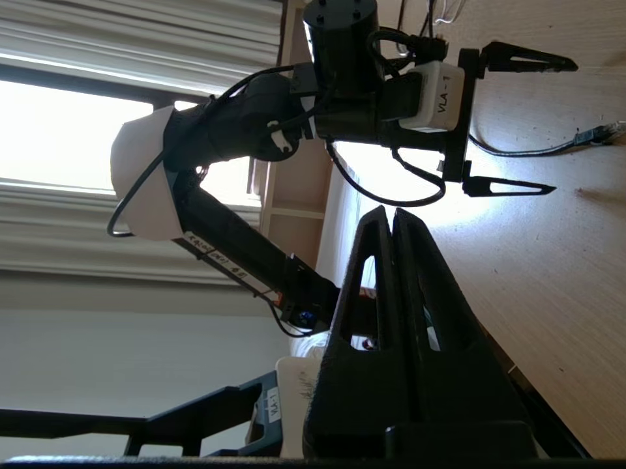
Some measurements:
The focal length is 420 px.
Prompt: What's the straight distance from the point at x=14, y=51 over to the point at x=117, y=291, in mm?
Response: 1376 millimeters

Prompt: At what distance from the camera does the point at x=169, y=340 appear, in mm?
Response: 2552 millimeters

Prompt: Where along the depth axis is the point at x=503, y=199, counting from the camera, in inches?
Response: 16.6 inches

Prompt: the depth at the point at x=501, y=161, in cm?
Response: 42.9 centimeters

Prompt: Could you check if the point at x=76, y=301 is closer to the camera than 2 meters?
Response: no

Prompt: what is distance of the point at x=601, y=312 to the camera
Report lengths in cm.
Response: 28.6 centimeters

